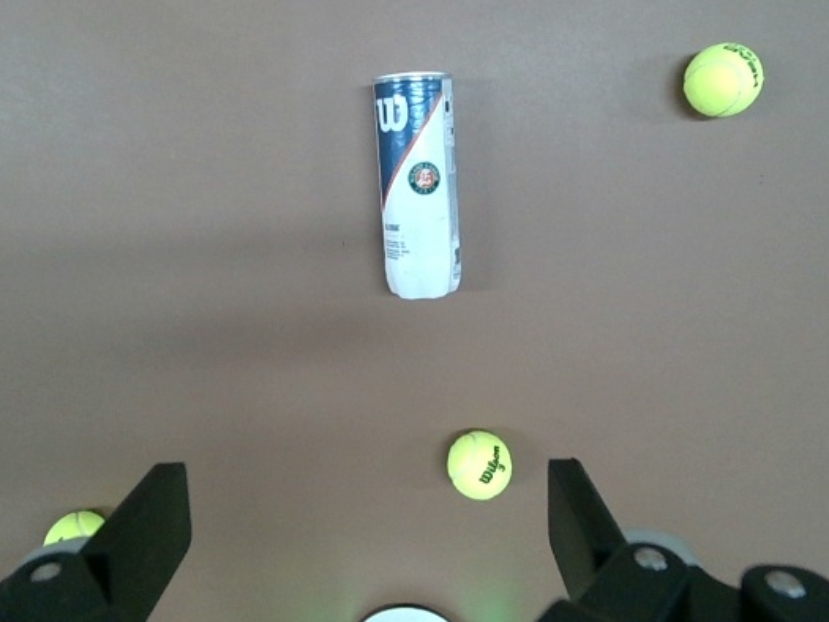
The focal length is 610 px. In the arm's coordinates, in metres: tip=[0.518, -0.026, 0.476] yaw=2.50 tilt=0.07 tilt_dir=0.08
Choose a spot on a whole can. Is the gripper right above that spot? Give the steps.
Whole can: at (414, 111)
Where the gripper would land: (418, 238)
Offset right in the picture ~ -0.002 m
Offset up in the picture ~ 0.116 m
Picture right, in the arm's axes = (cos(yaw), sin(yaw)) = (cos(2.50), sin(2.50)) = (-0.801, 0.598)
Picture up, in the arm's axes = (-sin(yaw), cos(yaw)) = (-0.598, -0.801)
Move = offset right * picture right + offset up * picture up = -0.002 * (-0.801, 0.598) + 0.116 * (-0.598, -0.801) = (-0.068, -0.094) m
New position = tip + move = (0.518, -0.026) + (-0.068, -0.094) = (0.450, -0.120) m
Length of the move = sqrt((-0.068)**2 + (-0.094)**2) = 0.116 m
Lined up (within 0.02 m)? 0.116 >= 0.02, so no
